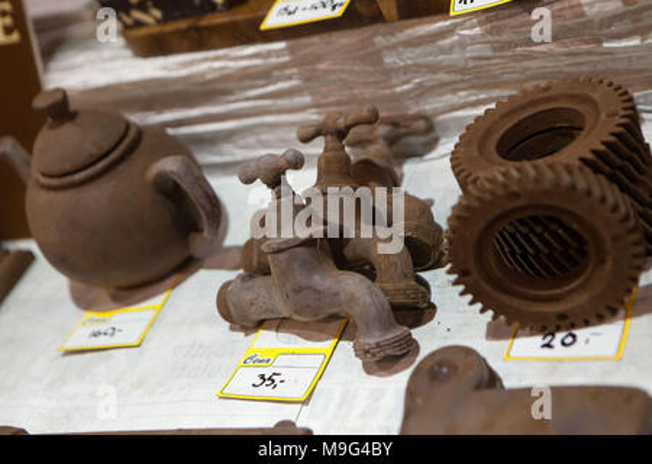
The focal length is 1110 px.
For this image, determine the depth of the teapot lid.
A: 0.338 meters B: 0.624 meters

B

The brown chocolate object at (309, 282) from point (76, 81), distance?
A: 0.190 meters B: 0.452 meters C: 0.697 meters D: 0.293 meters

D

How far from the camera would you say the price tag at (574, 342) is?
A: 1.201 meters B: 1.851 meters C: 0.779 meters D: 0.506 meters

D

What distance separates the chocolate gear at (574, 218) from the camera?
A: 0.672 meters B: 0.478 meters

B

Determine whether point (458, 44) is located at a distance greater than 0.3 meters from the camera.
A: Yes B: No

A

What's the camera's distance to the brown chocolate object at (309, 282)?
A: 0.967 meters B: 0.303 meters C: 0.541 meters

C

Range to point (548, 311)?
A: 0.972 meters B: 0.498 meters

B

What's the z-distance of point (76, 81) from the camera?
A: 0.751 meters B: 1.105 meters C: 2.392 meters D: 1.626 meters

A

